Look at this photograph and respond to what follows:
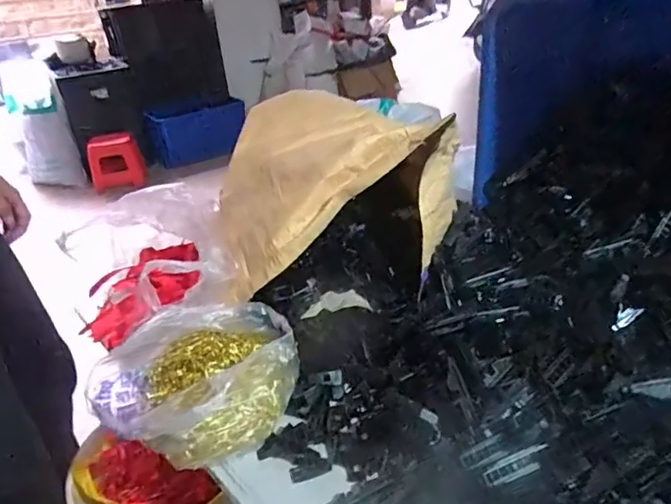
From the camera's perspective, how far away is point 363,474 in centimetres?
54.3

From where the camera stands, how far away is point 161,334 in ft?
2.107

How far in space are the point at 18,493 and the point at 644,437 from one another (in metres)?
0.788

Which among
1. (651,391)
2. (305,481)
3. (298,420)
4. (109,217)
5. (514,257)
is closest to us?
(651,391)

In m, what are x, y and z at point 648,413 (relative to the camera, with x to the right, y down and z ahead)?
(0.295, 0.153, 0.491)

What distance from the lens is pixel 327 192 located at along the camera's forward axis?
0.693 m

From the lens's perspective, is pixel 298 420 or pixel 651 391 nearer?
pixel 651 391

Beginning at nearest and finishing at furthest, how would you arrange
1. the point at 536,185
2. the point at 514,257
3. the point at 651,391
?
the point at 651,391
the point at 514,257
the point at 536,185

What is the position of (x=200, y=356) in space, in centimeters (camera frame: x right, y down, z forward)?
(-16.6, 12.9, 63.9)

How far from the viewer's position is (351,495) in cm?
52.2

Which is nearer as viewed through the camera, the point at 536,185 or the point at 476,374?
the point at 476,374

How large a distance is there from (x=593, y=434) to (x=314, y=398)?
30.3 centimetres

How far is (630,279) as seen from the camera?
1.940ft

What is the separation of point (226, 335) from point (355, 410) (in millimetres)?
186

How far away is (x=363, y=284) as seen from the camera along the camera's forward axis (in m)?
0.759

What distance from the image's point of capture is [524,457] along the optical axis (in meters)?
0.512

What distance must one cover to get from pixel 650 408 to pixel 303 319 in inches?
16.64

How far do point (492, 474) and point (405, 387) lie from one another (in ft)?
0.465

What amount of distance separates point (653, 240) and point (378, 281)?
0.348 m

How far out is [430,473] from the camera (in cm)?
52.7

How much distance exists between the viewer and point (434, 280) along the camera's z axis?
700mm

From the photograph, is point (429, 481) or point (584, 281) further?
point (584, 281)

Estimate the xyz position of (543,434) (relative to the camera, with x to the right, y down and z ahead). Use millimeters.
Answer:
(207, 182, 519)
